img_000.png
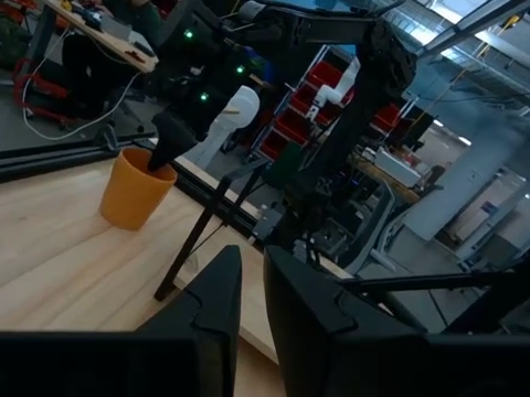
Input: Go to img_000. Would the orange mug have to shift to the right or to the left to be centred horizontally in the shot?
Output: right
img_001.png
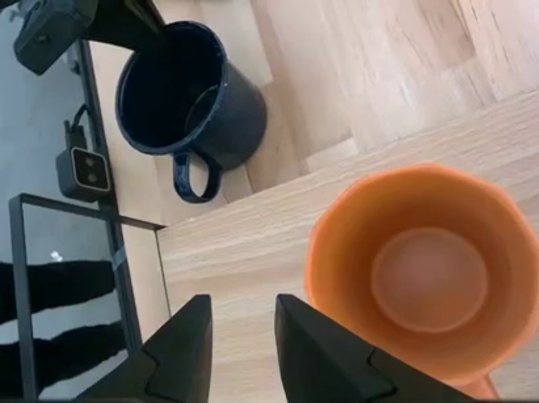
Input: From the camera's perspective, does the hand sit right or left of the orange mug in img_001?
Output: left
